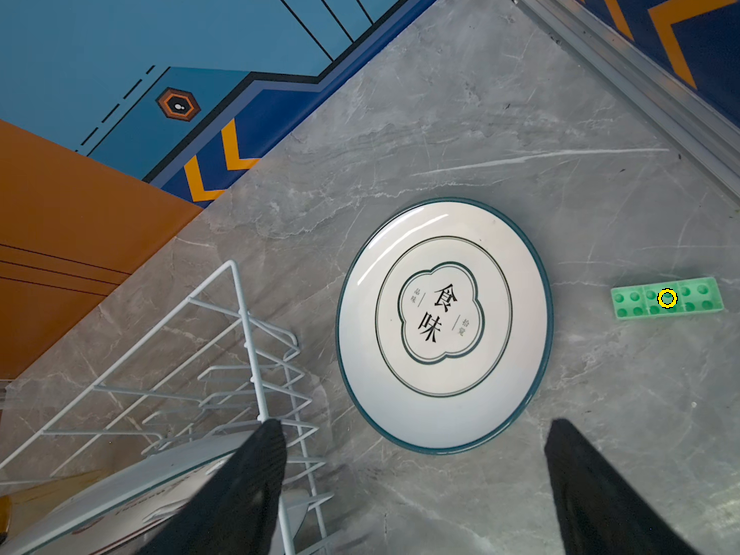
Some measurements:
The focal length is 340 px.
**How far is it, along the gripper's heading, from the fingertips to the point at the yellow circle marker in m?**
0.124

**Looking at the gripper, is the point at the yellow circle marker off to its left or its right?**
right

